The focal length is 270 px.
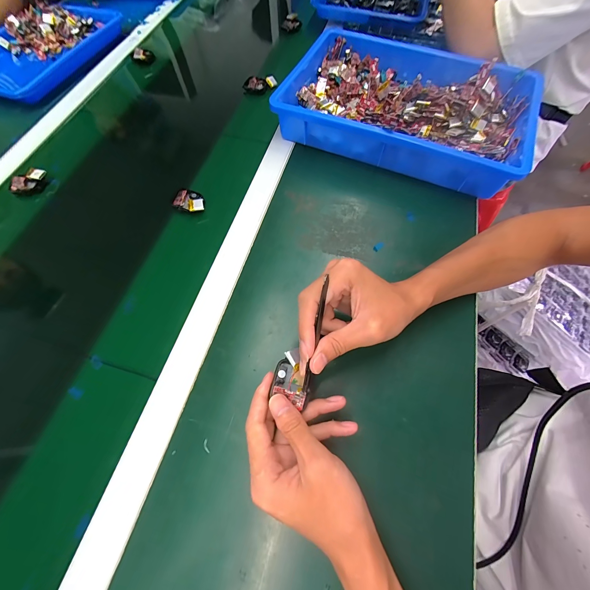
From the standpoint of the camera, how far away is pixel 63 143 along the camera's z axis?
40.36 inches

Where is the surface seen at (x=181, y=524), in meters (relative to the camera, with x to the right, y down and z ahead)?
(-0.105, 0.212, 0.247)

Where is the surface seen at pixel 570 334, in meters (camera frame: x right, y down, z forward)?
(0.624, 0.088, 0.606)

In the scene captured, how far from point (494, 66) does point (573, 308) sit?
1.866ft

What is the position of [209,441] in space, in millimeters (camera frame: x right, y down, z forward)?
(-88, 150, 275)

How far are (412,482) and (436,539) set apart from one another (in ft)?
0.148

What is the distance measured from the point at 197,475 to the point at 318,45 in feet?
2.277

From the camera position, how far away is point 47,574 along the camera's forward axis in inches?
10.62

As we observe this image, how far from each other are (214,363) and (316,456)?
6.11 inches

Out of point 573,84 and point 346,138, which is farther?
point 573,84

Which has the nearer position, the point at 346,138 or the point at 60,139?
the point at 346,138

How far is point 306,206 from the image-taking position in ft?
1.309

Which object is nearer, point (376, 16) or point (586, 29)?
point (586, 29)

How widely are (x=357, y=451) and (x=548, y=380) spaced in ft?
1.137

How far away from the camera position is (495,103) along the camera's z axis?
0.438 m

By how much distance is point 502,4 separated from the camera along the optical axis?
428 millimetres

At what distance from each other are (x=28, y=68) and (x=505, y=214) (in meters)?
1.752

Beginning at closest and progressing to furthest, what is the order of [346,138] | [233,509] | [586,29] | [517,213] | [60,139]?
[233,509]
[346,138]
[586,29]
[60,139]
[517,213]

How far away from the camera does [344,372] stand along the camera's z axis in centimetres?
30.4

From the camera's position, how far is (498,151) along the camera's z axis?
40.2 centimetres

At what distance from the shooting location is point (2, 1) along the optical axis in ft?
1.977

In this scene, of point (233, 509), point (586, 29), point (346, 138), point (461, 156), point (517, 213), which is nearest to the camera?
point (233, 509)

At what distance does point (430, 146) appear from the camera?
0.357 metres
